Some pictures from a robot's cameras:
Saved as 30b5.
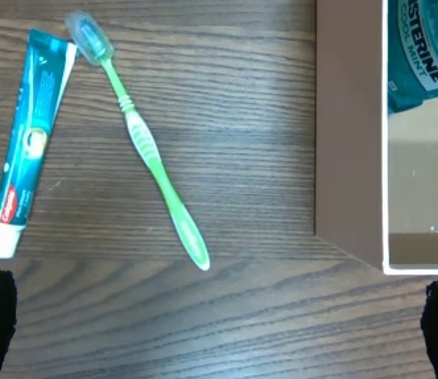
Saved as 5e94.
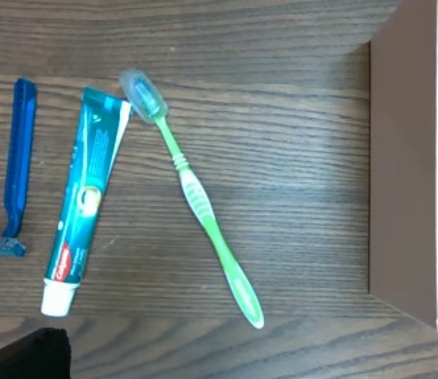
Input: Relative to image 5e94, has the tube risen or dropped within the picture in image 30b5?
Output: Risen
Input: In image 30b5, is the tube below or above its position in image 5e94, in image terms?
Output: Above
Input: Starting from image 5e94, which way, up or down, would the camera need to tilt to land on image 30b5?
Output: Down
